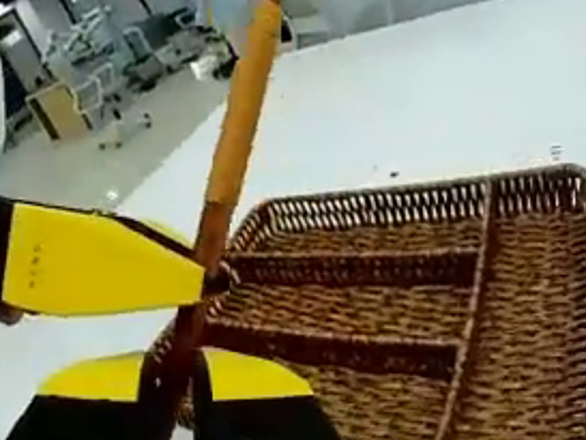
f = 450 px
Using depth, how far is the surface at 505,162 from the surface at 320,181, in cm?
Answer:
24.0 cm
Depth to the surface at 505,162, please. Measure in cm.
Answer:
Roughly 46.3 cm.
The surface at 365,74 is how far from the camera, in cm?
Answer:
It's about 81.4 cm away.
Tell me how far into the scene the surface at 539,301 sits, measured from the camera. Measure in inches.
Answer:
The camera is 12.3 in from the surface at 539,301.
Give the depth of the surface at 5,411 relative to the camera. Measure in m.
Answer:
Roughly 0.420 m from the viewpoint.
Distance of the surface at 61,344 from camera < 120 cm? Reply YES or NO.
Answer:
YES.
